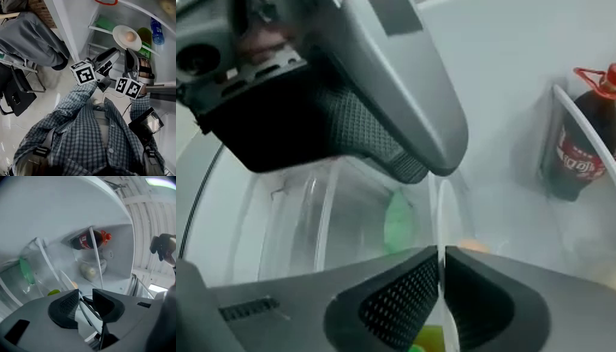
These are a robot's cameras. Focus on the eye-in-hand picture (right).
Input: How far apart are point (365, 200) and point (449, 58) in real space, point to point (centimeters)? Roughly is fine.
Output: 32
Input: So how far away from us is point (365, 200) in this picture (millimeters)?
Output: 400
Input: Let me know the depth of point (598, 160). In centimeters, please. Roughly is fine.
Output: 15
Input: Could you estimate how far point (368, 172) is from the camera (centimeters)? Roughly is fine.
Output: 38
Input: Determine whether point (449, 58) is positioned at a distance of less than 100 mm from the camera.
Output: Nope
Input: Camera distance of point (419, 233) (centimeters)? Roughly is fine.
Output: 47
